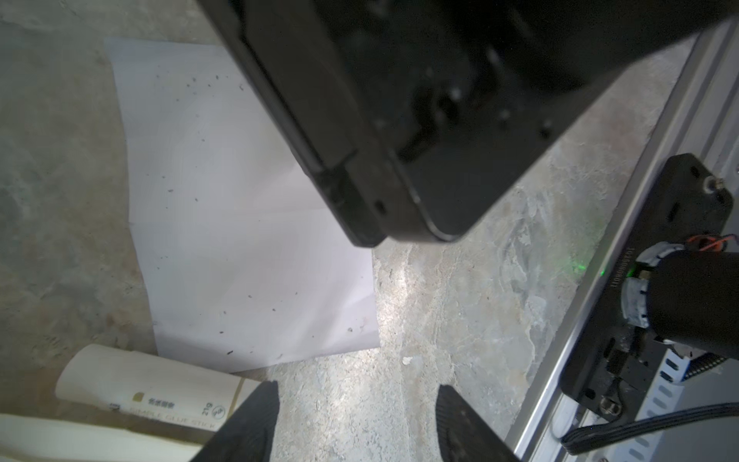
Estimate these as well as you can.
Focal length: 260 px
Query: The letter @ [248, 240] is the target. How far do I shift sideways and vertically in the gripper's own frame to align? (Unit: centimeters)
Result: Aligning the claw with the letter @ [248, 240] in the end effector's frame takes 6.2 centimeters to the left and 2.3 centimeters up.
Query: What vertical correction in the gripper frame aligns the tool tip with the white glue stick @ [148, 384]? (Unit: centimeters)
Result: The up/down move of the end effector in its own frame that lines it up with the white glue stick @ [148, 384] is 2.6 centimeters down.
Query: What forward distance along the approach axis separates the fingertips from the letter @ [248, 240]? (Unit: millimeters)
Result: 75 millimeters from the fingertips.
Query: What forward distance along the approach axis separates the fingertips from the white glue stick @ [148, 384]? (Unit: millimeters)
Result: 25 millimeters from the fingertips.
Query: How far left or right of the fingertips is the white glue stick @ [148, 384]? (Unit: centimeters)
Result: 10.1 centimeters to the left to line up with the white glue stick @ [148, 384].
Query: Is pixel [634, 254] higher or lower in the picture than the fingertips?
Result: In the picture, pixel [634, 254] appears higher than the fingertips.
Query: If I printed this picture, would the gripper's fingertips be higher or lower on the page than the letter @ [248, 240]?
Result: In the picture, the gripper's fingertips appear lower than the letter @ [248, 240].
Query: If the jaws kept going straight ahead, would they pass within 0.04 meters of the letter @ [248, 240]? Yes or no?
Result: no
